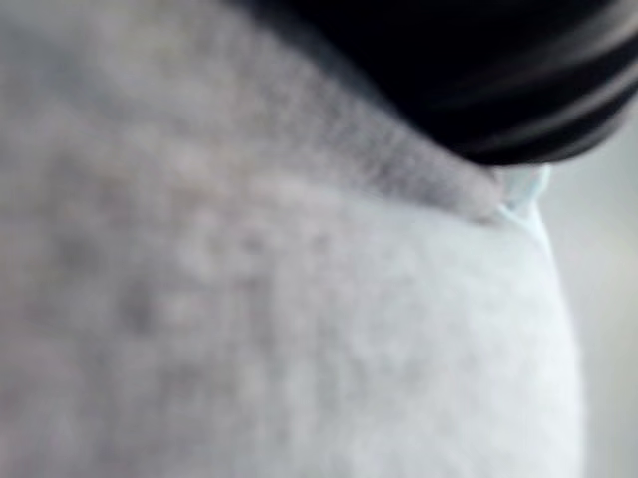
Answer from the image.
Would the point at 327,66 be more than 11 cm from the camera in this shot? no
Please tell me the depth of the point at 37,200 as seen from the camera. around 4.0 cm
Which of the two, the point at 603,52 or the point at 261,281, is further from the camera? the point at 261,281
Measure how far the point at 603,52 and the point at 37,200 are from each other. around 8.2 cm
